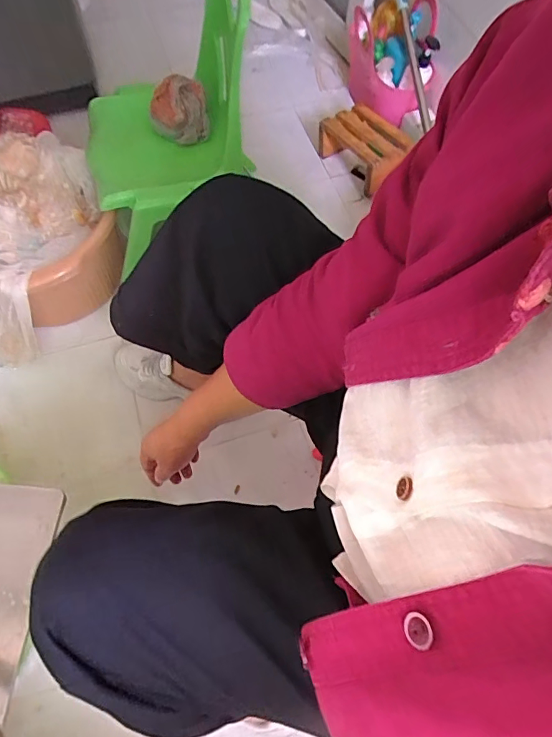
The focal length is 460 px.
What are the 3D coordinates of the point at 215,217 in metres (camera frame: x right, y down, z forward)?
(-0.072, -0.180, 0.548)

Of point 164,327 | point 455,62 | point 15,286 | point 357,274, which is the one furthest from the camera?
point 455,62

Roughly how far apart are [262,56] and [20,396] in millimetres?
1164

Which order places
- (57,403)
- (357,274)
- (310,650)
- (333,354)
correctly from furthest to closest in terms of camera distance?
(57,403)
(333,354)
(357,274)
(310,650)

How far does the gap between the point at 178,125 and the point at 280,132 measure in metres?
0.42

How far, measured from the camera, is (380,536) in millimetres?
252

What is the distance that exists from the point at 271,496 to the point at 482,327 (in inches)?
27.26

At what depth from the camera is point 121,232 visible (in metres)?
0.87

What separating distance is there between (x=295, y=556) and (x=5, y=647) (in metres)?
0.44

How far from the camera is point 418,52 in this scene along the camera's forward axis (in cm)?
110.4

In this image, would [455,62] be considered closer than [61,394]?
No

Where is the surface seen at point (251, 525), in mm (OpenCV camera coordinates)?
(-23, 147, 431)

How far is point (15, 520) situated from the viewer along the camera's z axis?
2.115 ft

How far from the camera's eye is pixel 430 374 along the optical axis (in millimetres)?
237

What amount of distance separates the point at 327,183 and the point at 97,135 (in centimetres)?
54.6

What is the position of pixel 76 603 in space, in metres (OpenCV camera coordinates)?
(-0.145, 0.171, 0.335)

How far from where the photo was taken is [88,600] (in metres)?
0.34

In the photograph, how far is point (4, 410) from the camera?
88.1 cm

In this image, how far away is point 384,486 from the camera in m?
0.26

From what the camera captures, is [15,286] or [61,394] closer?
[15,286]

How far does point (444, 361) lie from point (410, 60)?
119.0 centimetres

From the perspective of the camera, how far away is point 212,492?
2.729 feet

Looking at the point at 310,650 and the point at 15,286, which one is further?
the point at 15,286
